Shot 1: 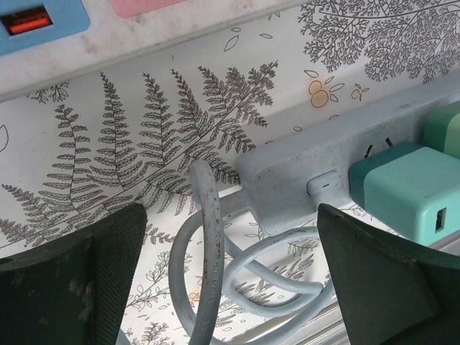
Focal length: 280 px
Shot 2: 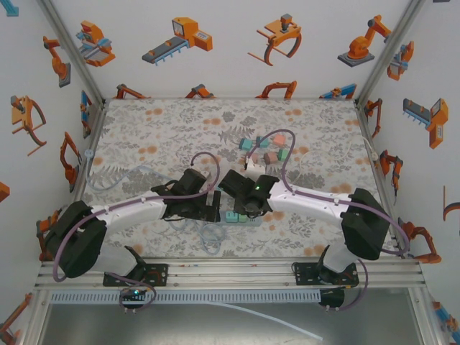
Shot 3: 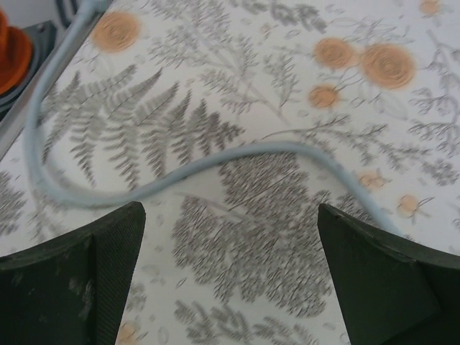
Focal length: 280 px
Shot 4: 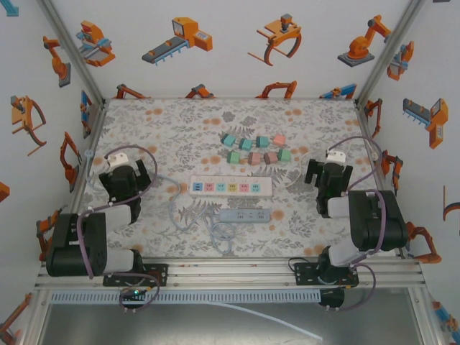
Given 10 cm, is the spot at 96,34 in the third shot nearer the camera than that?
No.

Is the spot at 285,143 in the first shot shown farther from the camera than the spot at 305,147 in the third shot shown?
No.

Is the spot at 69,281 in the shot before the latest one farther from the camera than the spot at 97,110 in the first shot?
No.

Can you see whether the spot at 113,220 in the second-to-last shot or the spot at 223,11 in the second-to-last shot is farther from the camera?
The spot at 223,11 in the second-to-last shot.

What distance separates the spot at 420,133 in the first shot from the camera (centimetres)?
Roughly 15.3 cm.

